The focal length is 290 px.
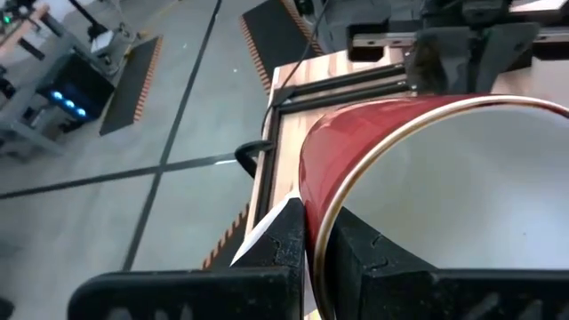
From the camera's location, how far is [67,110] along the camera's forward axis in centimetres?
277.2

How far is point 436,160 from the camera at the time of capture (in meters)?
0.121

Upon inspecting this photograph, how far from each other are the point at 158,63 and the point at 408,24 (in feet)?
11.238

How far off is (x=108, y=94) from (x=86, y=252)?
173.6 centimetres

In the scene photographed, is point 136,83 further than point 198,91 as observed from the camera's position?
Yes

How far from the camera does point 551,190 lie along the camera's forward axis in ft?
0.364

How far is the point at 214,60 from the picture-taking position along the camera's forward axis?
108.36 inches

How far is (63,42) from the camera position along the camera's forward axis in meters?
2.960

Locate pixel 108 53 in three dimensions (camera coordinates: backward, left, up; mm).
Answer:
(-3465, 2171, 1328)

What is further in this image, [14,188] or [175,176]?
[14,188]

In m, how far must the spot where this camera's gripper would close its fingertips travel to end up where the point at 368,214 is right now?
0.030

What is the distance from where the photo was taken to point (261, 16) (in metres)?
2.839

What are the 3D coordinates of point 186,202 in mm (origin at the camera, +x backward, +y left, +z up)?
(-1855, 653, -254)

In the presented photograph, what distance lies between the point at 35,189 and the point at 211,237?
6.986 ft

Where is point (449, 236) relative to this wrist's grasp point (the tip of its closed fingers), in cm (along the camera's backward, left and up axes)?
(-2.0, -6.4, -1.5)

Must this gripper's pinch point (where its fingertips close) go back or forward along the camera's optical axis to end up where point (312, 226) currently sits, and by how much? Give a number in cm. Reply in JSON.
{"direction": "back", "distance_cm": 2.4}

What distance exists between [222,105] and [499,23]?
2.197 meters

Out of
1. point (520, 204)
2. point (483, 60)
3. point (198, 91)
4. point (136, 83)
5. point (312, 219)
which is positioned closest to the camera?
point (312, 219)

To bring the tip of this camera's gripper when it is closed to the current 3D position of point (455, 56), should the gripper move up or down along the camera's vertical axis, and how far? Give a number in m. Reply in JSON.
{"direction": "up", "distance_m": 0.108}

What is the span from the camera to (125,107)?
9.411ft

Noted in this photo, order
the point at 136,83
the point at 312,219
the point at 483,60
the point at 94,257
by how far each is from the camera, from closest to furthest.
1. the point at 312,219
2. the point at 483,60
3. the point at 94,257
4. the point at 136,83

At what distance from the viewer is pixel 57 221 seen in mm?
2224

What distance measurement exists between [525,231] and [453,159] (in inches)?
1.63

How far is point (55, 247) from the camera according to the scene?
6.769 feet

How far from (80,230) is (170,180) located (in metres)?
0.774

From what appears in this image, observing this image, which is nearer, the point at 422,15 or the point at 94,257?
the point at 422,15

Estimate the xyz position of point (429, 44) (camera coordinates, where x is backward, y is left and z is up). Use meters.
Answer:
(-0.238, -0.119, 0.099)
